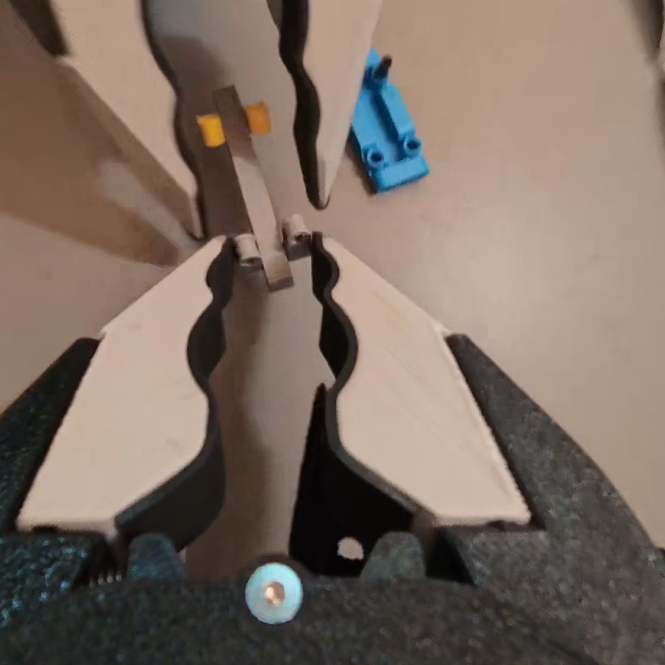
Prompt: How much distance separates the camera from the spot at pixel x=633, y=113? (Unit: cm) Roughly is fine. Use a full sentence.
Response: Seen from the camera, the spot at pixel x=633, y=113 lies at a depth of 22 cm.

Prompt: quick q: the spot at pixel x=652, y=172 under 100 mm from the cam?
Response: No.

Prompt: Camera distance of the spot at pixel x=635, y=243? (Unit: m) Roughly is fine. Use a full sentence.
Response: The spot at pixel x=635, y=243 appears at a camera distance of 0.21 m.

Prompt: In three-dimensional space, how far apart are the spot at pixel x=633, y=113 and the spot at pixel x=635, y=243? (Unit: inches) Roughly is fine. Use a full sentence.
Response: The distance separating the spot at pixel x=633, y=113 and the spot at pixel x=635, y=243 is roughly 2 in.

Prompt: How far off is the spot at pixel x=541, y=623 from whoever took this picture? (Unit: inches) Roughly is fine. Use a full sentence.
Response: The z-distance from the camera to the spot at pixel x=541, y=623 is 2 in.

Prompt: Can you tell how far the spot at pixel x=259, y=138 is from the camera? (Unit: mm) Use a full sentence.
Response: The range from the camera to the spot at pixel x=259, y=138 is 180 mm.

